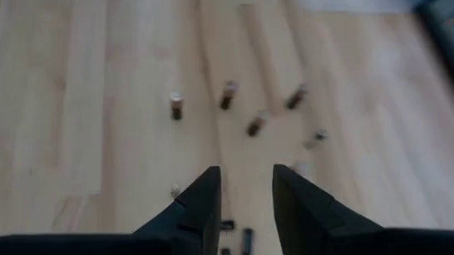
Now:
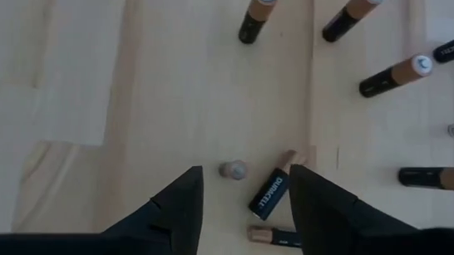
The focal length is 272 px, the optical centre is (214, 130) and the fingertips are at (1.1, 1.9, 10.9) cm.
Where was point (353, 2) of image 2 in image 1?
[225, 90]
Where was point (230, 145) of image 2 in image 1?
[176, 178]
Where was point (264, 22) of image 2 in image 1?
[180, 107]
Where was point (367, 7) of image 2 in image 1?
[232, 91]
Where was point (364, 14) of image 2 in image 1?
[233, 94]
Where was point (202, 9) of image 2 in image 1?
[147, 106]
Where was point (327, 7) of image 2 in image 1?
[220, 91]
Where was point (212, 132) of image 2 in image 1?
[164, 173]
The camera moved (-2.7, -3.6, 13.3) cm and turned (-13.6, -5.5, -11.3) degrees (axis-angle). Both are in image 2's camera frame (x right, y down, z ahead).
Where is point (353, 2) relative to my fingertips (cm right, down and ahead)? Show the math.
In image 1: (225, 90)
Lens distortion: small
With the camera's turn undone = (225, 90) rotated by (13.6, 5.5, 11.3) degrees = (268, 26)
Disparity in x = 268 - 353 = -85 px
Pixels from centre = 268 - 214 = 54 px
Depth = (focal length * move right - pixels from centre * move ahead) / disparity = (272 * (-2.7) - 54 * 13.3) / (-85) = (-734.4 - 718.2) / (-85) = -1452.6 / (-85) = 17.1 cm
Right of the camera: about 8.8 cm
Down from the camera: about -8.2 cm
Offset = (right, down, depth) - fingertips = (8.8, -8.2, 17.1) - (1.1, 1.9, 10.9) = (7.7, -10.1, 6.2) cm
Would the fingertips close on that exact spot? no
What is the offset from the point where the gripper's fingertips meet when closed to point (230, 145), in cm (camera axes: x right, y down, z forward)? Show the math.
In image 1: (176, 178)
Lens distortion: small
With the camera's turn undone = (176, 178) rotated by (13.6, 5.5, 11.3) degrees = (200, 108)
Disparity in y = 108 - 145 = -37 px
Pixels from centre = 108 - 130 = -22 px
Depth = (focal length * move down - pixels from centre * move ahead) / disparity = (272 * (-3.6) - (-22) * 13.3) / (-37) = (-979.2 - (-292.6)) / (-37) = -686.6 / (-37) = 18.6 cm
Right of the camera = (x - centre x) * depth / focal length = (230 - 214) * 18.6 / 272 = 1.1 cm
Down from the camera = (y - centre y) * depth / focal length = (145 - 130) * 18.6 / 272 = 1.0 cm
Offset = (right, down, depth) - fingertips = (1.1, 1.0, 18.6) - (1.1, 1.9, 10.9) = (0.0, -0.9, 7.7) cm
Would the fingertips close on that exact spot? no
